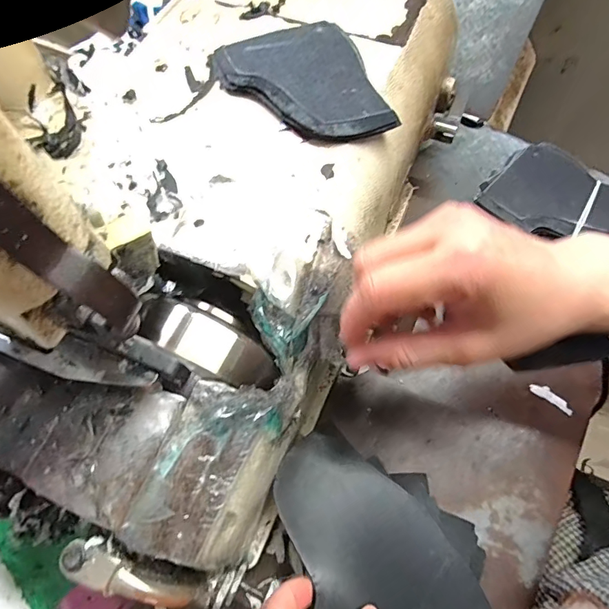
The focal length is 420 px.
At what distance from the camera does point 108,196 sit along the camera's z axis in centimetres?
24.9

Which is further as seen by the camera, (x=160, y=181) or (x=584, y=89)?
(x=584, y=89)

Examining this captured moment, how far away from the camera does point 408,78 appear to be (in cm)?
31.3

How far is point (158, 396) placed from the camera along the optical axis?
198 mm

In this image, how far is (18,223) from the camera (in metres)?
0.104

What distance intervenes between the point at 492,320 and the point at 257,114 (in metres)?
0.200

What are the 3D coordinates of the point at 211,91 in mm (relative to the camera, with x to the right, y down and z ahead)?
(-64, -146, 289)

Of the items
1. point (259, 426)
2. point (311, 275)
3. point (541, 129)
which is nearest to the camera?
point (259, 426)

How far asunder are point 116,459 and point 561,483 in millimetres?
305

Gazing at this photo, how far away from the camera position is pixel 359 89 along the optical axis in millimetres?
279

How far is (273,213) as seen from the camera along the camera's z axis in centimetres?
24.5

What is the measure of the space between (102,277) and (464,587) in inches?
10.08

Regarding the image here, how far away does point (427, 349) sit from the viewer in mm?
200

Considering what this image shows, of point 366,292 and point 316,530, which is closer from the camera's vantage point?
point 366,292

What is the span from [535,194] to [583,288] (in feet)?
0.606

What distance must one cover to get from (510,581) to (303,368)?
21.1cm

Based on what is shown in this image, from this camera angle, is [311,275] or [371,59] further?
[371,59]

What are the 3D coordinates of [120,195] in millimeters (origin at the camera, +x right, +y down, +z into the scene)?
(-108, -64, 249)

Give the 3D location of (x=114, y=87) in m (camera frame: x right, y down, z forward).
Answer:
(-0.131, -0.149, 0.289)

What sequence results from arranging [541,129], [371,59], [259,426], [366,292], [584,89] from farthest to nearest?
[541,129] > [584,89] > [371,59] > [259,426] > [366,292]

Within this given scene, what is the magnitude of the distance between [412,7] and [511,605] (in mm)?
439

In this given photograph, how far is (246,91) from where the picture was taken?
28.4 cm

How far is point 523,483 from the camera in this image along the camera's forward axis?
0.310 meters
